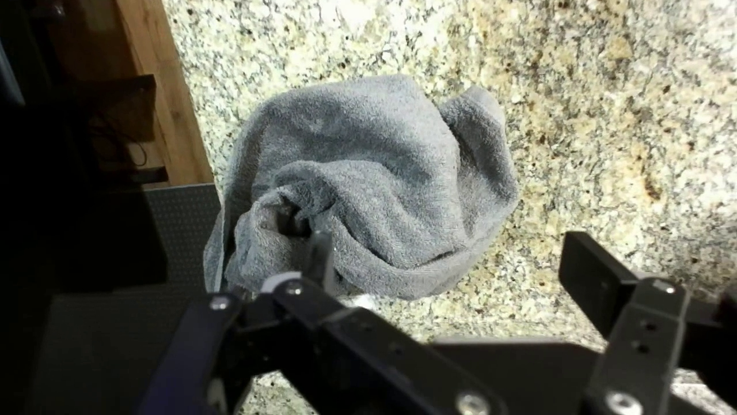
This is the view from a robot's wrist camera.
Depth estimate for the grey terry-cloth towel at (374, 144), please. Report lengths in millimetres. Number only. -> 422
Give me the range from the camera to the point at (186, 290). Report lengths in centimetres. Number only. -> 173.4
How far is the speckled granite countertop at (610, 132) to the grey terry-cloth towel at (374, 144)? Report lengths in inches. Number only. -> 9.7
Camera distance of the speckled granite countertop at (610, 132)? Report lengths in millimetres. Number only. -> 439
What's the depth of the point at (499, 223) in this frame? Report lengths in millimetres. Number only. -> 436
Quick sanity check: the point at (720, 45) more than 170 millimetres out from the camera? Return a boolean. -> True
